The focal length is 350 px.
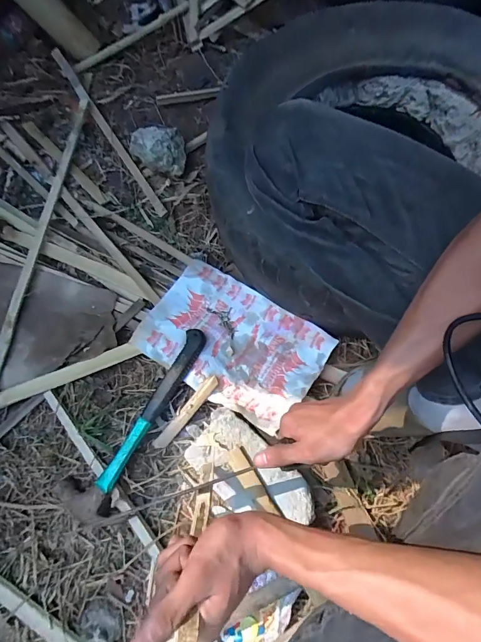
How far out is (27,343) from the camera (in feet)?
2.087

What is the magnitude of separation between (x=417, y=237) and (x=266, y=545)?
317 mm

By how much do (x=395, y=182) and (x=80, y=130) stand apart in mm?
717

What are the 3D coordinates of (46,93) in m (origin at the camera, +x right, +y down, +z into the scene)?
(-0.446, -0.521, 0.814)

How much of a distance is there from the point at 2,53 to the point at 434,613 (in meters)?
1.219

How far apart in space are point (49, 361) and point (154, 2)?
3.162 feet

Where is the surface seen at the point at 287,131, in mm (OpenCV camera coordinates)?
(46, -185, 347)

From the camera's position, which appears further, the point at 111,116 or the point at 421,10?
the point at 111,116

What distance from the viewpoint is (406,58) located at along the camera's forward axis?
2.114ft

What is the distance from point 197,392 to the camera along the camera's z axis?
591mm

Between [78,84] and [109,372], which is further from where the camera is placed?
[78,84]

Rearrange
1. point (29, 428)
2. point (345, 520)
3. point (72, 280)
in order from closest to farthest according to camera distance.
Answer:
point (345, 520)
point (29, 428)
point (72, 280)

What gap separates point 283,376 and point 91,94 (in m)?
0.773

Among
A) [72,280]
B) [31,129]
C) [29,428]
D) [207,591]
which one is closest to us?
[207,591]

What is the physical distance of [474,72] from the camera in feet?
1.937

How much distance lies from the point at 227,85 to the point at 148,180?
255 mm

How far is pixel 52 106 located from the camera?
803 millimetres

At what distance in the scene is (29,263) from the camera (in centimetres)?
69.6

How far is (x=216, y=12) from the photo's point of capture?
866 millimetres

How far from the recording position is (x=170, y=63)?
877 mm

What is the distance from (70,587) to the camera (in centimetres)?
50.5

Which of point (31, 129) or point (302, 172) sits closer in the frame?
point (302, 172)

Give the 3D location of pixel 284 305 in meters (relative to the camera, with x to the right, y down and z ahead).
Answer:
(0.075, -0.027, 0.604)
